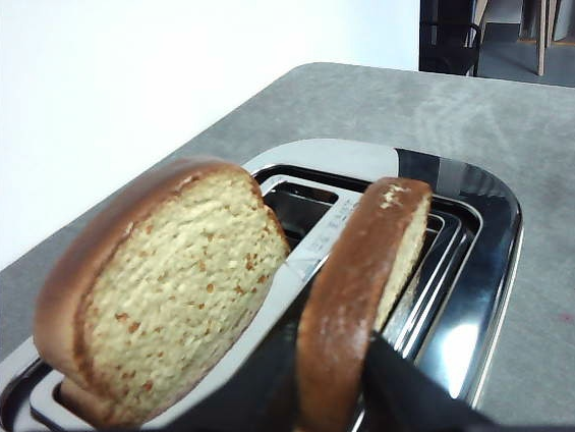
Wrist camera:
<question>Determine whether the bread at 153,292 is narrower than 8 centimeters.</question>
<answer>Yes</answer>
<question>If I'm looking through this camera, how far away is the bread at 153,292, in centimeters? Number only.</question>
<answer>16.6</answer>
